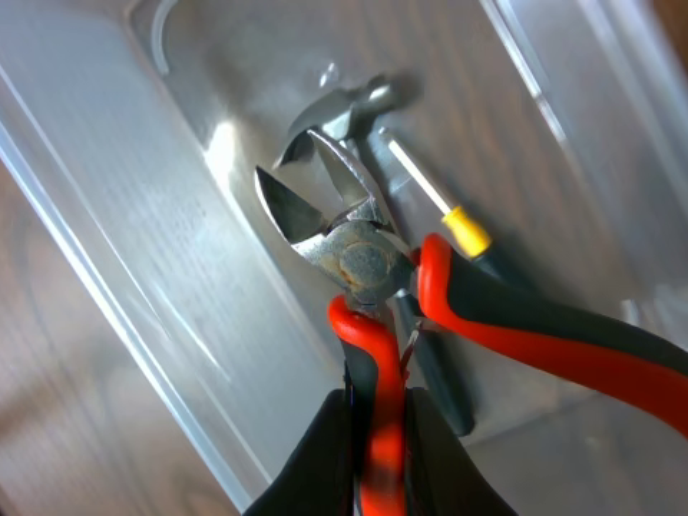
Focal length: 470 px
Pick the nearer of pixel (255, 191) and pixel (132, 492). Reply in plain English.
=> Pixel (255, 191).
From the viewpoint of this shot, is pixel (386, 406) under 41 mm away? Return a boolean.
=> false
Is pixel (677, 465) less than 500 mm out from the lens? Return a boolean.
=> true
Estimate the distance from the camera to pixel (515, 314). (in mm) Reply in plain English.
=> About 78 mm from the camera.
i need the depth for pixel (103, 281)
(in mm) Reply in plain English.
=> Roughly 286 mm.
What's the depth to pixel (566, 96)? (in mm) Reply in plain English.
=> It's roughly 203 mm from the lens.
